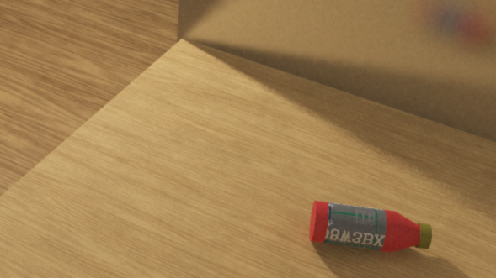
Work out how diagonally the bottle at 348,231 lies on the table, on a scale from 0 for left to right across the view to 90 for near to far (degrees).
5°.
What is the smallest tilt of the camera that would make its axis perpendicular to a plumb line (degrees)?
40°.
